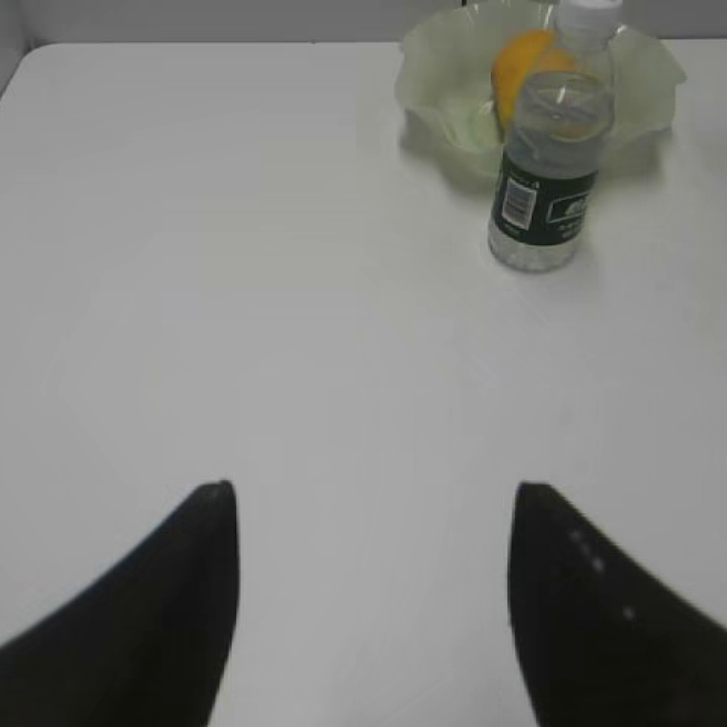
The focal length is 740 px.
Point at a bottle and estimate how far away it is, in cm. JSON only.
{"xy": [562, 120], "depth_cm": 40.8}
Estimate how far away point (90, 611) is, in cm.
8.1
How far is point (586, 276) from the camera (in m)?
0.484
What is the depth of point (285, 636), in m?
0.333
